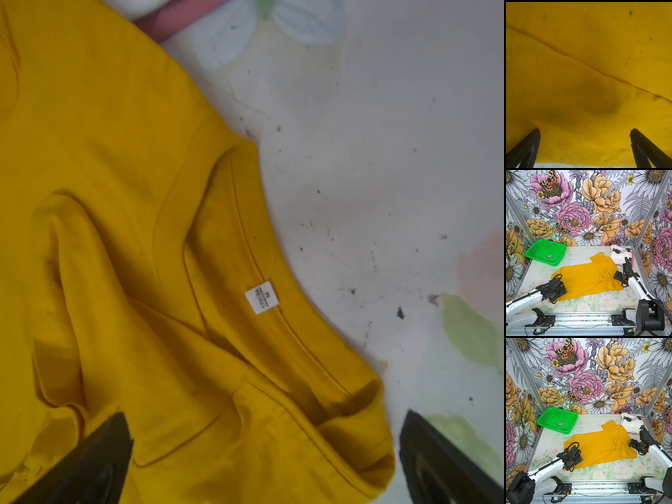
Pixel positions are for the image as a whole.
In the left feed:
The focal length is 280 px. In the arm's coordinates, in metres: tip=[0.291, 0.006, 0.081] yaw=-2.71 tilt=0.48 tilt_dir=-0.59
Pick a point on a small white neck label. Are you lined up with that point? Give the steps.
Small white neck label: pixel (262, 297)
Where the gripper would land: (292, 353)
Error right in the picture ≈ -0.017 m
Error up in the picture ≈ 0.029 m
Picture right, in the arm's axes = (cos(yaw), sin(yaw)) = (cos(-2.71), sin(-2.71)) = (-0.908, -0.418)
Picture up, in the arm's axes = (-sin(yaw), cos(yaw)) = (0.418, -0.908)
Move = error right × picture right + error up × picture up = -0.017 × (-0.908, -0.418) + 0.029 × (0.418, -0.908) = (0.028, -0.019) m
Goal = tip + move = (0.291, 0.006) + (0.028, -0.019) = (0.319, -0.013) m
Length of the move = √(0.028² + (-0.019)²) = 0.034 m
Lined up (within 0.02 m)? 0.034 ≥ 0.02, so no
